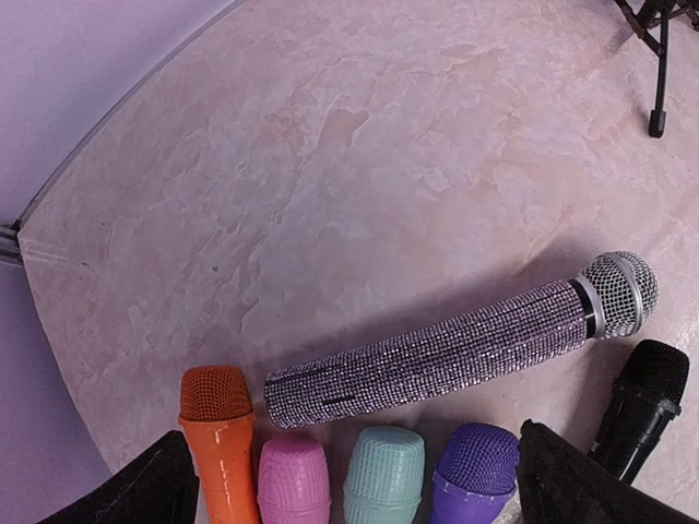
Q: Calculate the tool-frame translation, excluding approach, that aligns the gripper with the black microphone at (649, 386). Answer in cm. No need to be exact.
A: right by 16 cm, down by 5 cm
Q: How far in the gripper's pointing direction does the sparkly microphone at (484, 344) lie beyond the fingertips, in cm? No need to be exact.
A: 9 cm
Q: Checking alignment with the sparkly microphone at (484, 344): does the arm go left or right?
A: right
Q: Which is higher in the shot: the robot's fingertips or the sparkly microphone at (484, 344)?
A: the sparkly microphone at (484, 344)
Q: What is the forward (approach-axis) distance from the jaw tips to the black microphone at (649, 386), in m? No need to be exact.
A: 0.05 m
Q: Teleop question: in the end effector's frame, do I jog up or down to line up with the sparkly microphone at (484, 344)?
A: down
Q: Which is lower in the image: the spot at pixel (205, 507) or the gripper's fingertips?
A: the spot at pixel (205, 507)
